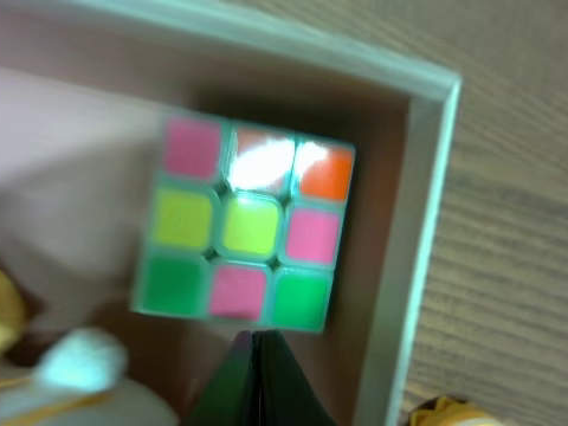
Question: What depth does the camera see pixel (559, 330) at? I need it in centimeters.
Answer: Roughly 21.3 cm from the viewpoint.

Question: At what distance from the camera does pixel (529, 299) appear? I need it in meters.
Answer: Depth: 0.207 m.

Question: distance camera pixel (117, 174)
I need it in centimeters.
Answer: Estimated at 15.6 cm.

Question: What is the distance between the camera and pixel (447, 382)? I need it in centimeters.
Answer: It's 19.8 cm away.

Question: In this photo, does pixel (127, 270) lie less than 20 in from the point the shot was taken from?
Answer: yes

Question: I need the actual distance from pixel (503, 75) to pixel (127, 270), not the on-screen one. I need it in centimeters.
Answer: The distance is about 20.1 cm.

